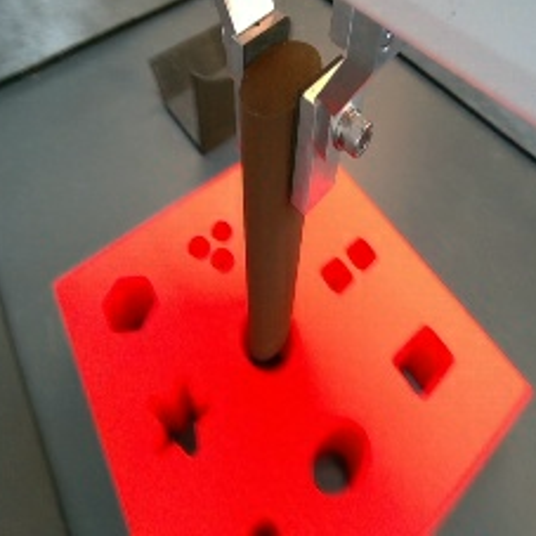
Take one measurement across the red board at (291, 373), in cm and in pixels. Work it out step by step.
Physical size ≈ 22.6 cm
Edge pixels: (116, 487), (438, 280)
Apparent size = √((438 - 116)² + (487 - 280)²) = 383 px
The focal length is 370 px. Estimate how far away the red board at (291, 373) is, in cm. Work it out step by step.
Distance = focal length · physical size / apparent size = 370 · 22.6 / 383 = 21.8 cm
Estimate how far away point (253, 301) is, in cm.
18.6
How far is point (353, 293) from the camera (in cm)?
25.4
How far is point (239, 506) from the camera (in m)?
0.193
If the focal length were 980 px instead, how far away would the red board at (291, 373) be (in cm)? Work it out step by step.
Distance = focal length · physical size / apparent size = 980 · 22.6 / 383 = 57.8 cm
